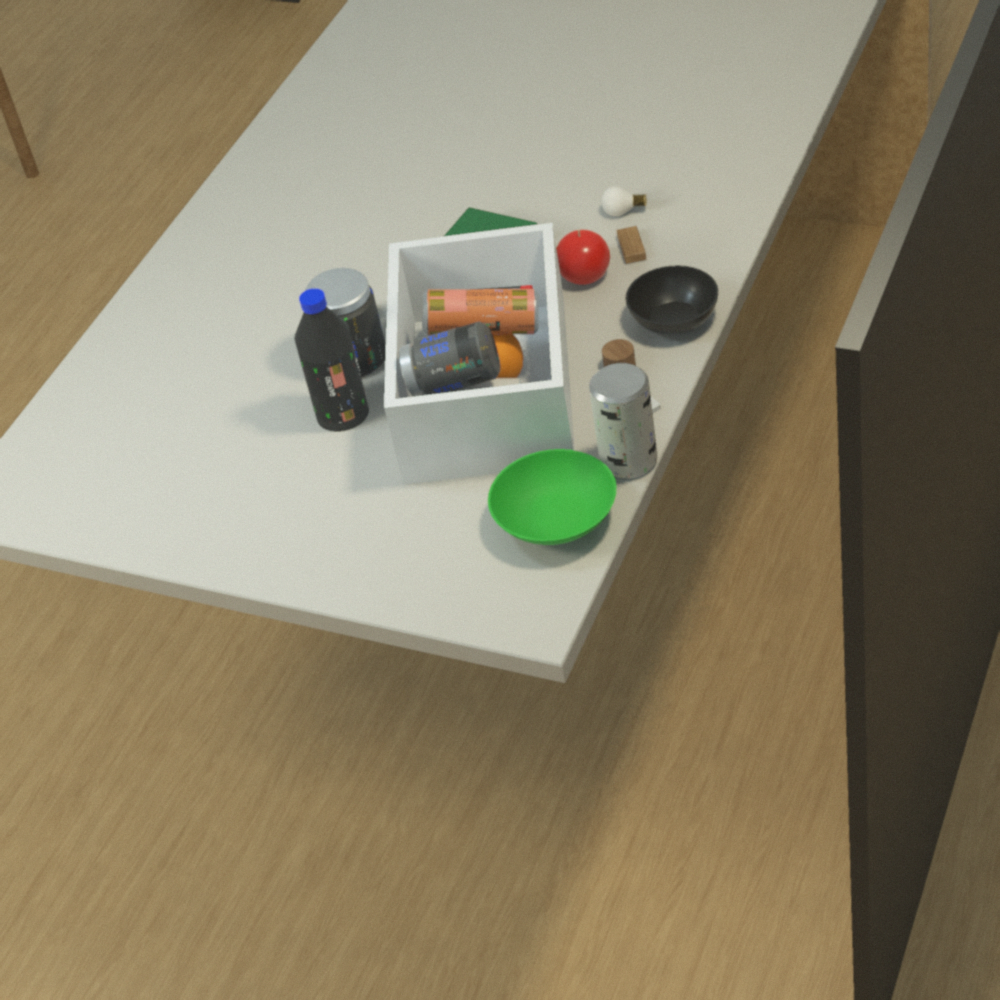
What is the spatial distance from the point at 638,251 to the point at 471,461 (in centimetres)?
42.1

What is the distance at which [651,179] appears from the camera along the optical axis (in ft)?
8.606

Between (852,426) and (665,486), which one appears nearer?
(852,426)

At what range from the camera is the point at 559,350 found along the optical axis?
2215 mm

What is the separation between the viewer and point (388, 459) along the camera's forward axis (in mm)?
2305

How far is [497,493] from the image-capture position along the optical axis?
2.198 metres

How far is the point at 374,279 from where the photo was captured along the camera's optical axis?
2553mm

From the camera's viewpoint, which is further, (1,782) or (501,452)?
(1,782)

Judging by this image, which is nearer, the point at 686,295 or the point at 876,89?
the point at 686,295

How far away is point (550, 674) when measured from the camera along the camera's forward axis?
2.061 metres

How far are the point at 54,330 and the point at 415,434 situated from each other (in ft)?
5.219

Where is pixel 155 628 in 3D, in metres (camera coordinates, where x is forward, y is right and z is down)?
(3.040, -0.531, 0.198)

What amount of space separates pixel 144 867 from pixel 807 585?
3.402 ft

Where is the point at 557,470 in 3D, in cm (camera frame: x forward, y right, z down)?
(222.6, 6.5, -3.3)

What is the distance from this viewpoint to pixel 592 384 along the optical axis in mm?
2163

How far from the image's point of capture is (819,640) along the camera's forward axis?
2.836 m

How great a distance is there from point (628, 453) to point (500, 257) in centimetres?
35.4

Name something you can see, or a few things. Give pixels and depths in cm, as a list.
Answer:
- block (631, 244): 250.6 cm
- bowl (672, 299): 243.0 cm
